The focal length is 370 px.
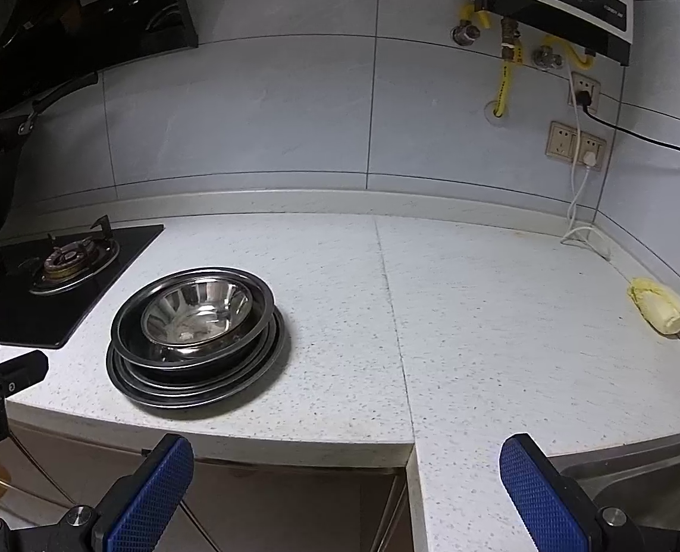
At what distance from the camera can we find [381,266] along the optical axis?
56.6 cm

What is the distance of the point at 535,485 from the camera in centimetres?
7.5

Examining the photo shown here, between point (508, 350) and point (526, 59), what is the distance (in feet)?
1.99

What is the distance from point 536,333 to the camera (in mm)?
427

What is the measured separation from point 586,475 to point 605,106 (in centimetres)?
79.3

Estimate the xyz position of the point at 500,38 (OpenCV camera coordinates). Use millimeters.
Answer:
(313, -493, 571)

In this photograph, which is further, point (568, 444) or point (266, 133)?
point (266, 133)

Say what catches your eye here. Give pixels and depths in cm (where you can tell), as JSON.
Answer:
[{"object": "bowl", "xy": [195, 316], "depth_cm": 41.4}, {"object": "steel sink", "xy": [673, 488]}]

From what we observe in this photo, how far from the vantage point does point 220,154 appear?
0.71m

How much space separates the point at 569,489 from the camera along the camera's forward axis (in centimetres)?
6.6

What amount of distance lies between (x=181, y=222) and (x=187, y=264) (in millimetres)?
214

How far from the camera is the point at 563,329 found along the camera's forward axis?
0.44 m

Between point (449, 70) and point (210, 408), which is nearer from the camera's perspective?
point (210, 408)

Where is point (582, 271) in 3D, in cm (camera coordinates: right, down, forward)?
(47.7, -2.7, 61.3)

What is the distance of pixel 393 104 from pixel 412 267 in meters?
0.34

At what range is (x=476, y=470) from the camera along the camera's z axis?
0.26 m

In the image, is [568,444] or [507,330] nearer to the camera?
[568,444]

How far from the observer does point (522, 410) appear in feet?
1.04
